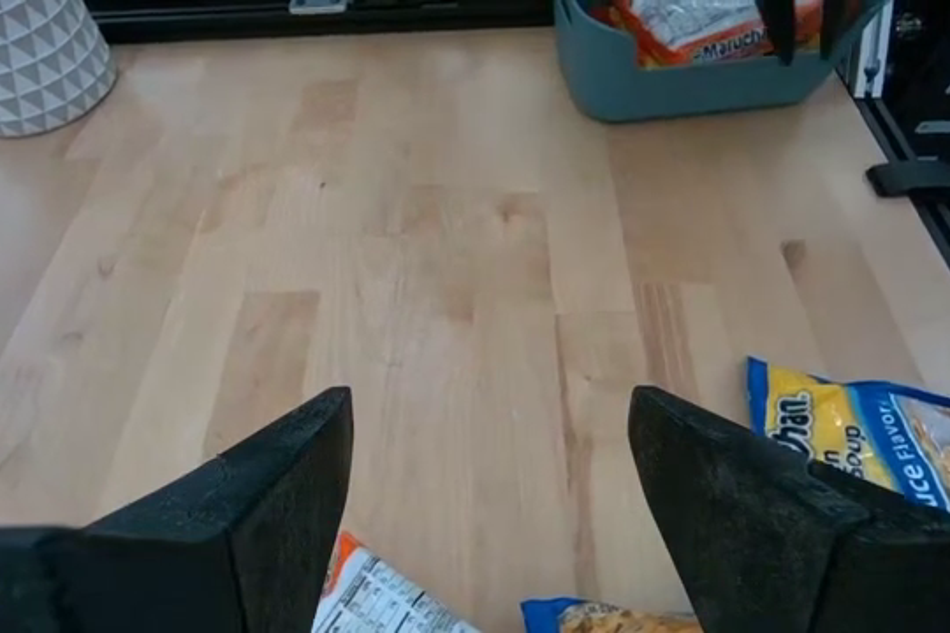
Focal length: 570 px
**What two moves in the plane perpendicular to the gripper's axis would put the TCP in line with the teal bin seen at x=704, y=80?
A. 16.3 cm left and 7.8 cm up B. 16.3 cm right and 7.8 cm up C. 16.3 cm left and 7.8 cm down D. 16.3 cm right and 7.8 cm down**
B

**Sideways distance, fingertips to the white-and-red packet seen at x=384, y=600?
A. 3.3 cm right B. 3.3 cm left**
B

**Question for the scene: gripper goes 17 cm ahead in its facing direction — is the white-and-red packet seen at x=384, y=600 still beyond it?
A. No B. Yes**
A

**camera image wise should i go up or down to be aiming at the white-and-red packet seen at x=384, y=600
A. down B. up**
A

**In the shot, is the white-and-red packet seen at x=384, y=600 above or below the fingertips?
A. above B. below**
B

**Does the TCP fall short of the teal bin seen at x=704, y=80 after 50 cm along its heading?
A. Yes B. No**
B

